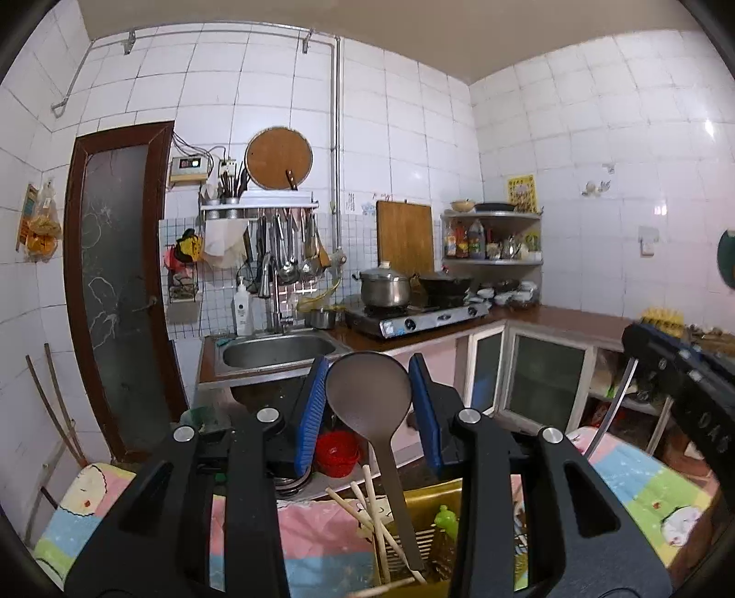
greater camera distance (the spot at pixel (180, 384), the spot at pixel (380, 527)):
the spot at pixel (180, 384)
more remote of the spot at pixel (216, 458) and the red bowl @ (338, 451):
the red bowl @ (338, 451)
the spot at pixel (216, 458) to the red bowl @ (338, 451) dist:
131.1 cm
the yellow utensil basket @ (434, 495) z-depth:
20.2 cm
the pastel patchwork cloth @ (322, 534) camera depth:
27.5 cm
